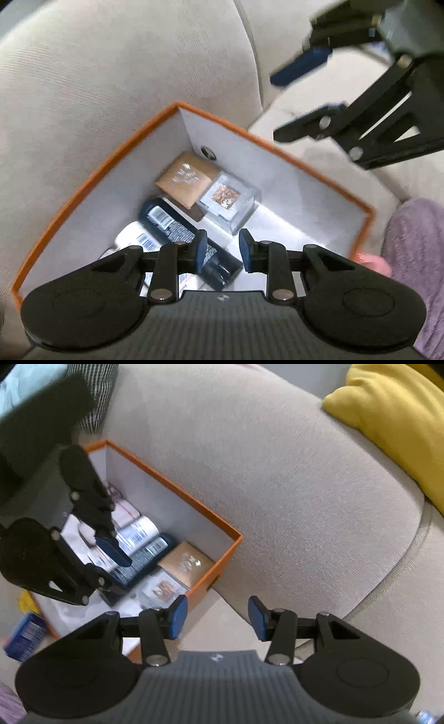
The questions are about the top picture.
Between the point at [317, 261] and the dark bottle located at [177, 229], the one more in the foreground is the point at [317, 261].
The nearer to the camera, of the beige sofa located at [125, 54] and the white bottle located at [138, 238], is the beige sofa.
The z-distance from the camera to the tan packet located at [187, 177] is 0.24 meters.
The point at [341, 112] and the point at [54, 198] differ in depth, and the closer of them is the point at [341, 112].
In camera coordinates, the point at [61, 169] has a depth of 0.17 meters.
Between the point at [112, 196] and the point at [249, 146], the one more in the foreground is the point at [249, 146].
